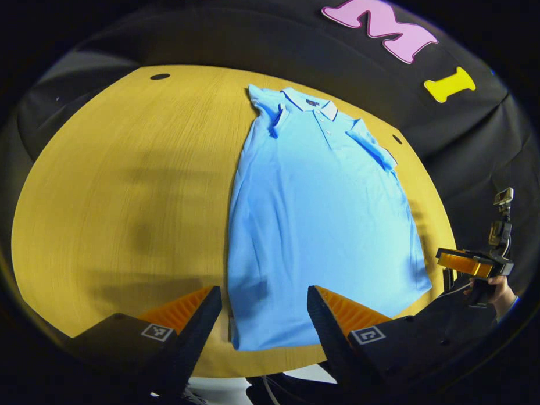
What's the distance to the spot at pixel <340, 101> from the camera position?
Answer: 0.556 metres
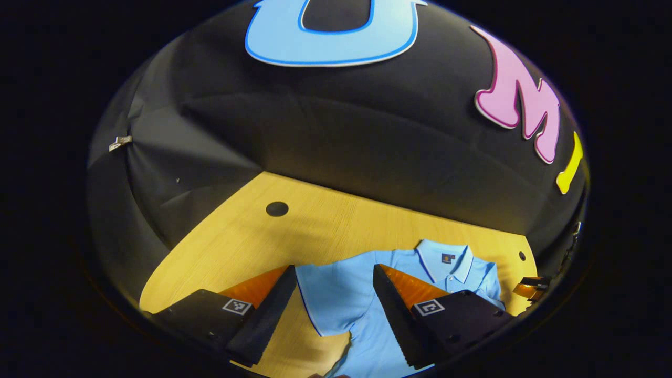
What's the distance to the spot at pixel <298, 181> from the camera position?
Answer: 0.480 metres
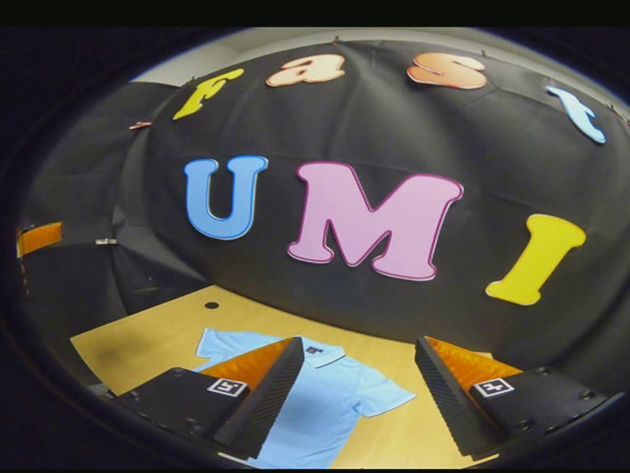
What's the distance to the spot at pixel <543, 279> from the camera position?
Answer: 0.346 metres
